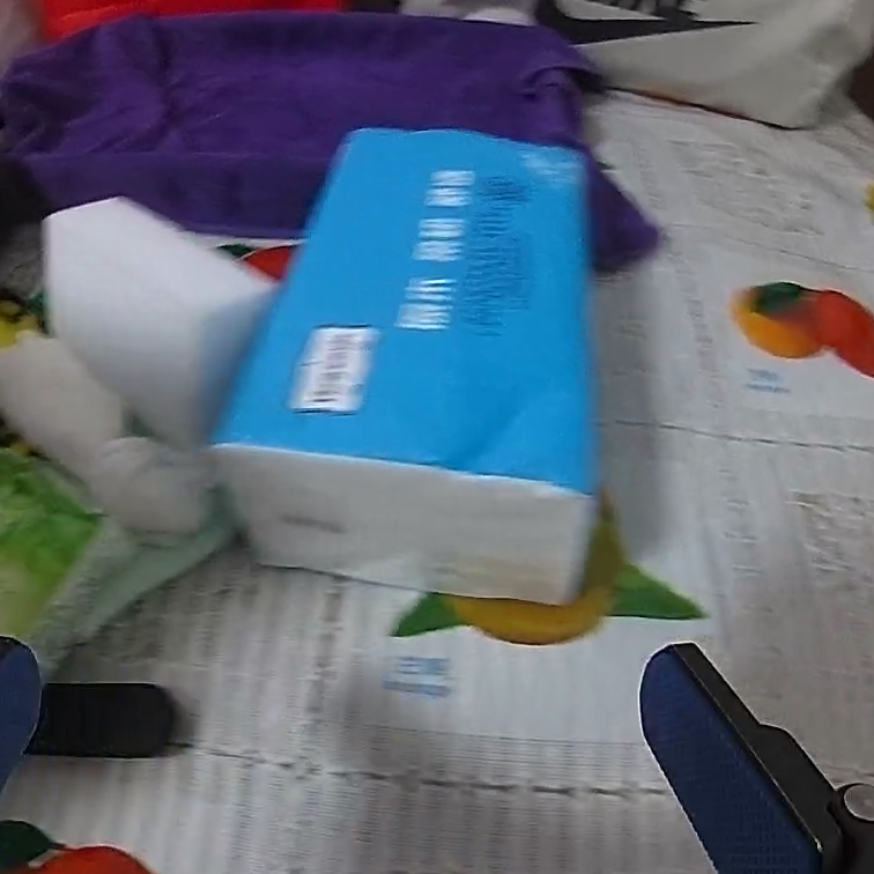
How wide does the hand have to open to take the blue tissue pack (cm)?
It measures about 8.4 cm.
